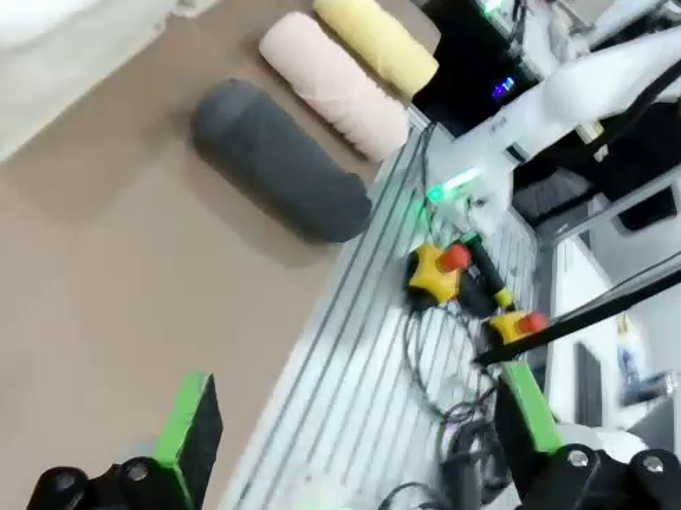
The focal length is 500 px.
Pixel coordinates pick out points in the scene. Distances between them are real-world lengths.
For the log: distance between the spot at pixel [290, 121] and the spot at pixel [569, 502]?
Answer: 44.4 centimetres
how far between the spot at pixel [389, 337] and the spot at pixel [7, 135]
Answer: 58.5 centimetres
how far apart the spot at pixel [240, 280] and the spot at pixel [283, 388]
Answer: 20.3 centimetres
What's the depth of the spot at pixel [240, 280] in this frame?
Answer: 45.6 centimetres
